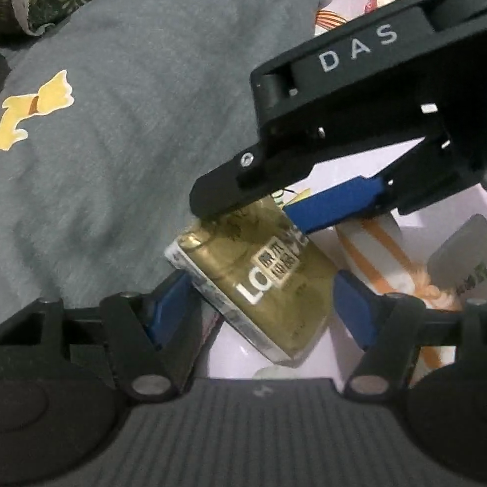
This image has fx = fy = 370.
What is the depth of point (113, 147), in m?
0.17
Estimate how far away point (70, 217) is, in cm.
14.4
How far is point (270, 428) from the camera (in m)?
0.05
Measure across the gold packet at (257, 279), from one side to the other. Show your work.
Physical size ≈ 5.0 cm
Edges: (222, 314), (304, 236)
Size in the image = √((304 − 222)² + (314 − 236)²) = 113 px
